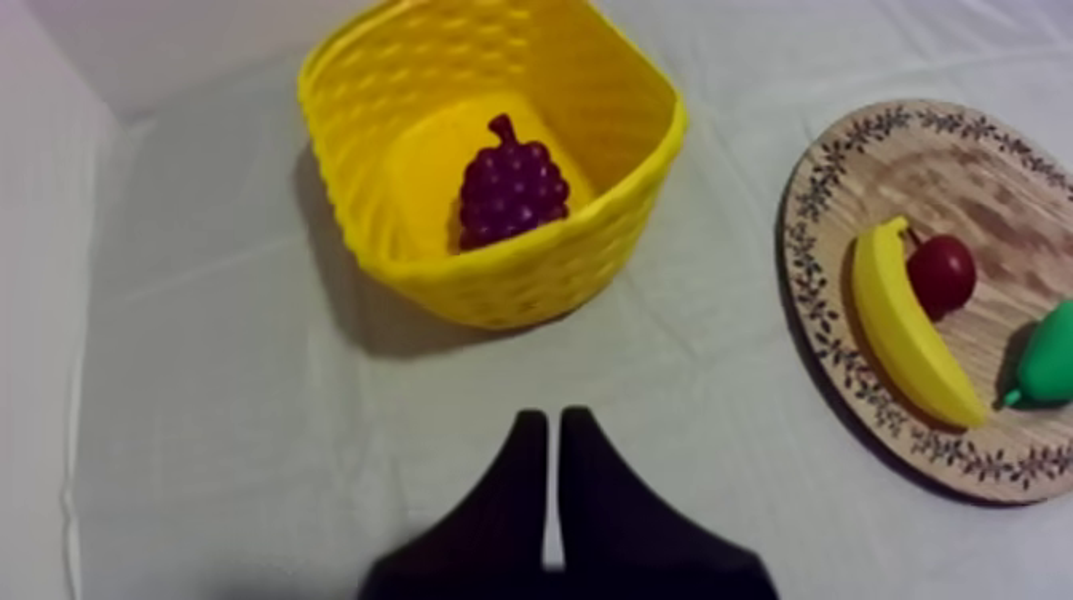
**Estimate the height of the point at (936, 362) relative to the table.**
2 inches.

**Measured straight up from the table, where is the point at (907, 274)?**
1 inch.

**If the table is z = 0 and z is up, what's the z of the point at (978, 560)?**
0 inches.

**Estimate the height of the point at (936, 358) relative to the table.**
2 inches.

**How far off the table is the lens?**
14 inches.

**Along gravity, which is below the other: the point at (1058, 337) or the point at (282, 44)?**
The point at (282, 44).

